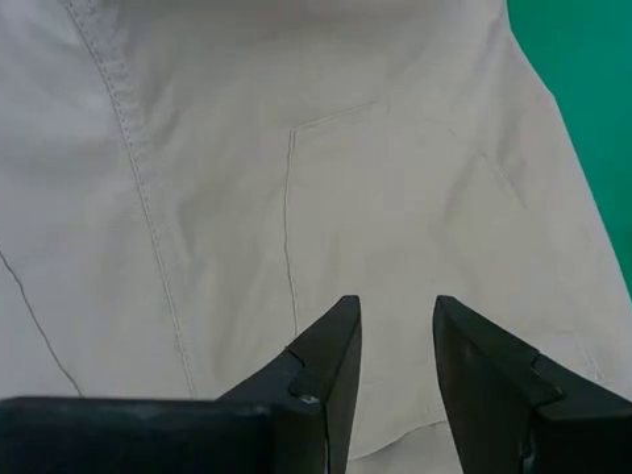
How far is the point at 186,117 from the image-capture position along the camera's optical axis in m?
0.253

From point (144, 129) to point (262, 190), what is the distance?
0.255ft

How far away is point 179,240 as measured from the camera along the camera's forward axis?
23.3 cm

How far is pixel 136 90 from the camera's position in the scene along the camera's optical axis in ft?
0.847

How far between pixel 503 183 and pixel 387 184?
0.071 metres

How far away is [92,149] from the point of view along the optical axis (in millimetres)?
247

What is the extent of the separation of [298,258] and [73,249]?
0.388ft

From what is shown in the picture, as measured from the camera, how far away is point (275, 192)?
0.241 m

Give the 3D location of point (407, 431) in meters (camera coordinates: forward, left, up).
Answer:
(0.203, -0.045, -0.094)

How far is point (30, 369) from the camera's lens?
0.693 feet

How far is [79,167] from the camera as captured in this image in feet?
0.800

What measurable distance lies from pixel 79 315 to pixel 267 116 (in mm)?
147

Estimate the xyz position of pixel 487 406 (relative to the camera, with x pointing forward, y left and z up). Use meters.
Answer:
(0.068, -0.028, -0.028)

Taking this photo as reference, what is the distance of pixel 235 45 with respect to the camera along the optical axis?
26.7cm

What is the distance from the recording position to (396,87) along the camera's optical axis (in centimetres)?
26.6

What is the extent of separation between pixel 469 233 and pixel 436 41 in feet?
0.446

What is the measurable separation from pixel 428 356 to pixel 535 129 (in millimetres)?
162

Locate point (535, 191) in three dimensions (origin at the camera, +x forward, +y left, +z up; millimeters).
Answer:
(245, -131, 27)
